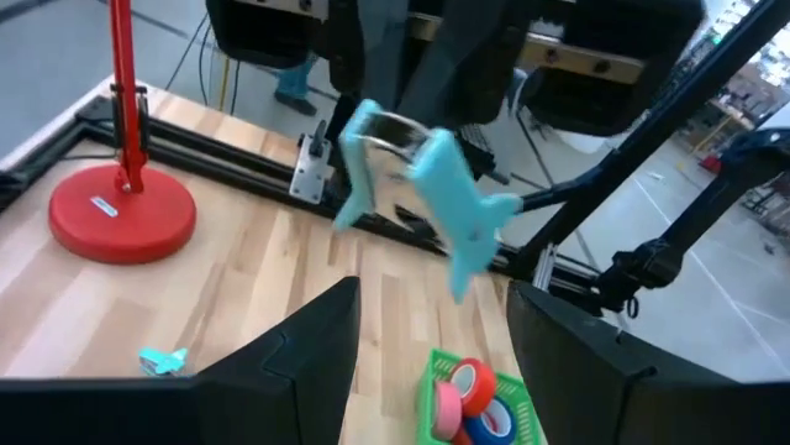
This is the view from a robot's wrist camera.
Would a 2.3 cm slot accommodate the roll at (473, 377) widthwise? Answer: No
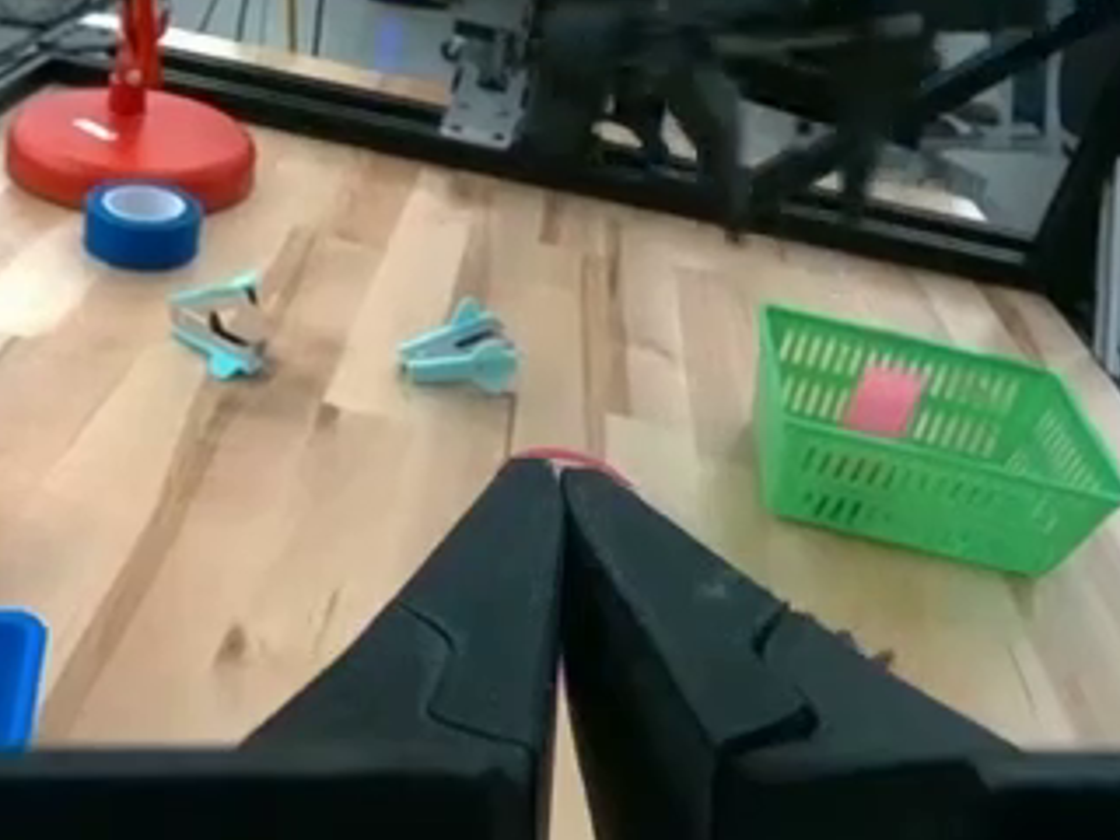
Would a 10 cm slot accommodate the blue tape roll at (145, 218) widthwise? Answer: Yes
